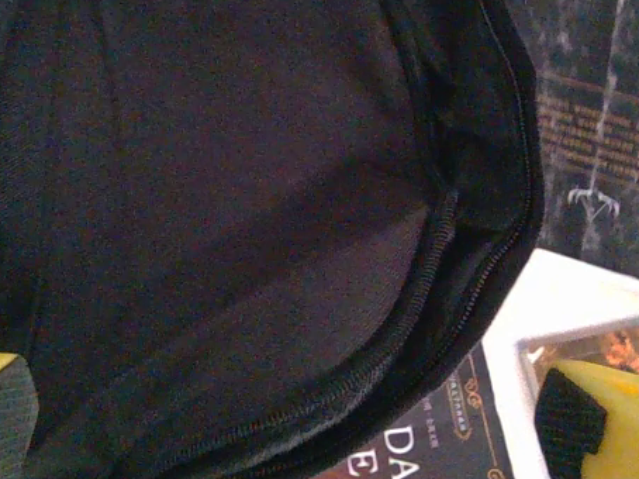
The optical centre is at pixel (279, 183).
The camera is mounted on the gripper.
What would the camera-frame (x right, y up, z forward) coordinates of the black book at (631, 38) be, in cm, if you shifted the origin to the gripper's fingertips? 21.1, 12.1, 23.6
